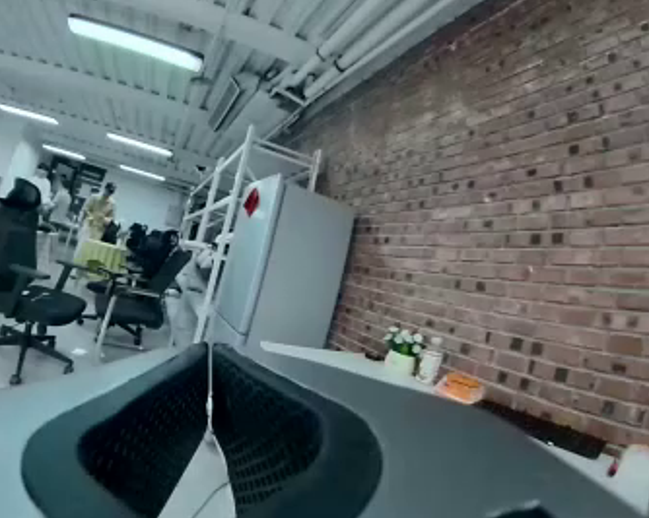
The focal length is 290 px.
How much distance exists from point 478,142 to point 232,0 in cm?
193.8

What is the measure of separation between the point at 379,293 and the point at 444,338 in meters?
0.428

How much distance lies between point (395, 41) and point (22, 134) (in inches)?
206.72

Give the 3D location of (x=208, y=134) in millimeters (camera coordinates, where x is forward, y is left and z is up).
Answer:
(3809, 1609, 1819)

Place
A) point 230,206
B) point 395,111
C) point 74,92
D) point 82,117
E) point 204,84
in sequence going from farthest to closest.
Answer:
point 82,117 → point 74,92 → point 204,84 → point 230,206 → point 395,111

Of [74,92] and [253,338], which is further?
[74,92]

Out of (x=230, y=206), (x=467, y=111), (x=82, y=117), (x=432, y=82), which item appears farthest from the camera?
(x=82, y=117)

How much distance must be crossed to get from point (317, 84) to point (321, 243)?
132.7cm

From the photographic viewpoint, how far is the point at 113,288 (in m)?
1.663

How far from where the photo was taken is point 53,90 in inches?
102.70

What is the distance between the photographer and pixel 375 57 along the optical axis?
1.834 metres

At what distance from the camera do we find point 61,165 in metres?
3.041

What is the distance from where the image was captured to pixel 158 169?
3.879 m

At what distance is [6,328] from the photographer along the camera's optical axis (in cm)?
122.0

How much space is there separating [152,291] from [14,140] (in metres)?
4.080

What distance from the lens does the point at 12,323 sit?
1368 millimetres

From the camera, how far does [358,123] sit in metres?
2.059

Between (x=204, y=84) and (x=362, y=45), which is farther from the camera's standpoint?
(x=204, y=84)

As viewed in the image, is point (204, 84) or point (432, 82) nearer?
point (432, 82)

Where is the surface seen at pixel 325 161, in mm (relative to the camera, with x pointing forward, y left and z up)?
(2331, -33, 766)

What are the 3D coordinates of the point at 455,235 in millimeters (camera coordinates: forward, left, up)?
(1317, -566, 87)

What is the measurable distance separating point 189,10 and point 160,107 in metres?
1.993

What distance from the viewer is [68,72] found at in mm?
2309
